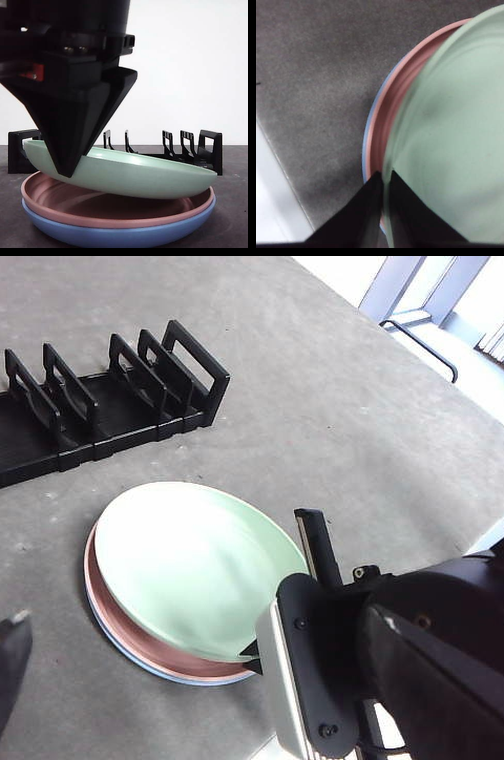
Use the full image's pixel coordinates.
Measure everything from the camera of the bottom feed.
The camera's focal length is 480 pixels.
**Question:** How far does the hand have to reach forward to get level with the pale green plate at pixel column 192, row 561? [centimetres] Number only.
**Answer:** 30.3

